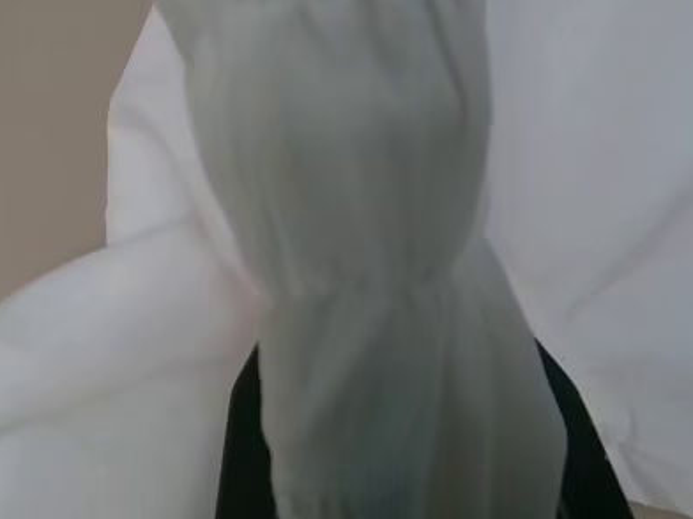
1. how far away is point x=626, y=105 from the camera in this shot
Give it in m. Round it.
0.18 m.
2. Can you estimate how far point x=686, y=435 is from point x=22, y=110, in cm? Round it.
20 cm.
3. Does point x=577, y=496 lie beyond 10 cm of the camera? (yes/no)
No.
